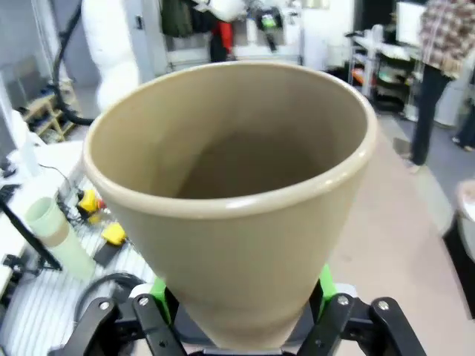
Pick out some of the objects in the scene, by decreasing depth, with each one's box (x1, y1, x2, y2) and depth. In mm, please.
- wooden rack: [23, 82, 80, 143], 2388 mm
- computer monitor: [396, 1, 425, 47], 1854 mm

